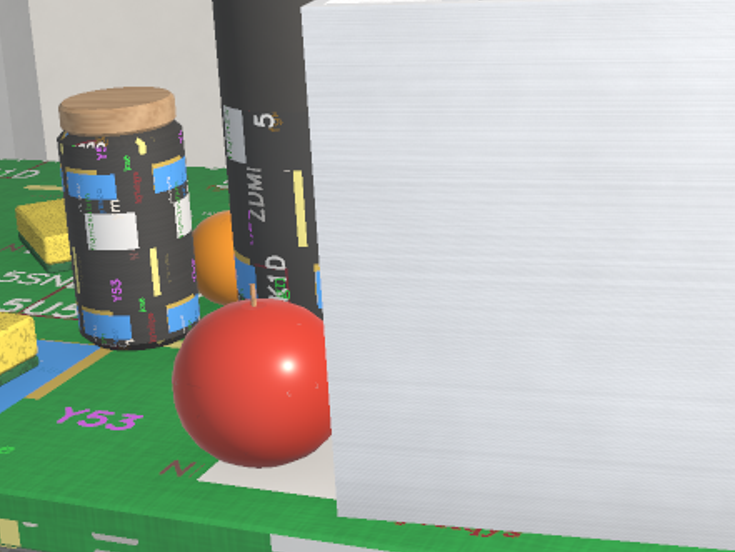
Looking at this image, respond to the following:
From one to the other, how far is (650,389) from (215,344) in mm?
196

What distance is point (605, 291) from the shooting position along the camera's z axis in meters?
0.646

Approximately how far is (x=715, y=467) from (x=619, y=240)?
0.099m

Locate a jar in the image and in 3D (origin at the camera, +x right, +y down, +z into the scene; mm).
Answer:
(129, 217), at (-131, -32, 897)

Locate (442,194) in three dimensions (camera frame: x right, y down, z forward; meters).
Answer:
(0.030, -0.032, 0.652)

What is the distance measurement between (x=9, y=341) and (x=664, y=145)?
16.24 inches

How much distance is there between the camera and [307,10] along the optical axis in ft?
2.114

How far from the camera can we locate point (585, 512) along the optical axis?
0.678 m

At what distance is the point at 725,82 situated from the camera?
608mm

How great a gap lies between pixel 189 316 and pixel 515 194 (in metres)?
0.335

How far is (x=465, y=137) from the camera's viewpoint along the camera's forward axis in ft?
2.107

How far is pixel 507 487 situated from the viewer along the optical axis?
68.4 centimetres

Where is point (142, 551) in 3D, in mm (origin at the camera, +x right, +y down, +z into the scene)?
(-101, 123, 734)

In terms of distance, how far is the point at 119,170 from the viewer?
888 mm

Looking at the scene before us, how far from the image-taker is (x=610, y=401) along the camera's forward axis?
0.659 m
